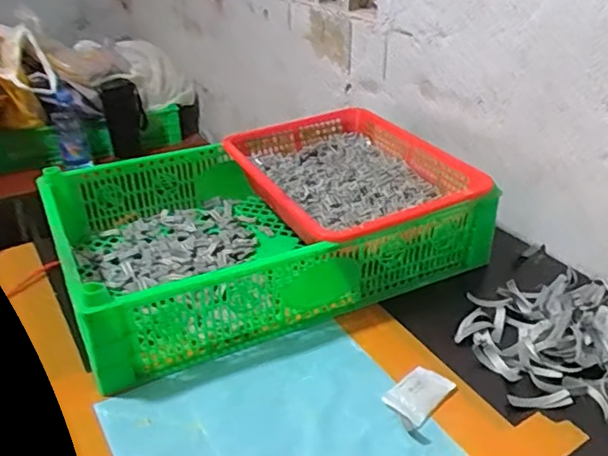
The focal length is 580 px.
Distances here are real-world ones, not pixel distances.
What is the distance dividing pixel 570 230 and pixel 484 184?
151 mm

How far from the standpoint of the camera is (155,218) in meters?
0.751

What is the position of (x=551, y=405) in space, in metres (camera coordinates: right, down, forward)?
(0.221, 0.159, 0.516)

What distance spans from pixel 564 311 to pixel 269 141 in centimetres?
42.9

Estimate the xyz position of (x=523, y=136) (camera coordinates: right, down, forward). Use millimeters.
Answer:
(274, -114, 724)

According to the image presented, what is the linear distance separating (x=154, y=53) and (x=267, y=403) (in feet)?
4.352

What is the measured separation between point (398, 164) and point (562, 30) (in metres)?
0.244

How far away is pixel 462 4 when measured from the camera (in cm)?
74.8

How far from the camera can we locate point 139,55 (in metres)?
1.559

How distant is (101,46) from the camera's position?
1504 millimetres

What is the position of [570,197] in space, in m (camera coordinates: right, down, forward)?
(0.319, -0.037, 0.690)

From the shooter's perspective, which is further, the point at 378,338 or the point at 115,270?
the point at 115,270

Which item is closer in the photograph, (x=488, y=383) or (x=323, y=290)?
(x=488, y=383)

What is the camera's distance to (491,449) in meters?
0.475

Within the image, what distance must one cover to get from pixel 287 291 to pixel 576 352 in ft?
0.941

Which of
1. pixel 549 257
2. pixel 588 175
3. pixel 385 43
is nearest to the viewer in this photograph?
pixel 588 175

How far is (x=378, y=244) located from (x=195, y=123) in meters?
1.088

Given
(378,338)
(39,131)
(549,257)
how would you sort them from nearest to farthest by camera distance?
(378,338)
(549,257)
(39,131)

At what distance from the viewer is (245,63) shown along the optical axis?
4.367 feet

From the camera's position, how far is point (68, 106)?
135.7 cm

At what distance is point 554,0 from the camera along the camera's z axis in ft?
2.111

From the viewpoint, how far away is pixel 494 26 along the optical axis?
2.350ft

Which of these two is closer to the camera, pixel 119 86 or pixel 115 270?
pixel 115 270
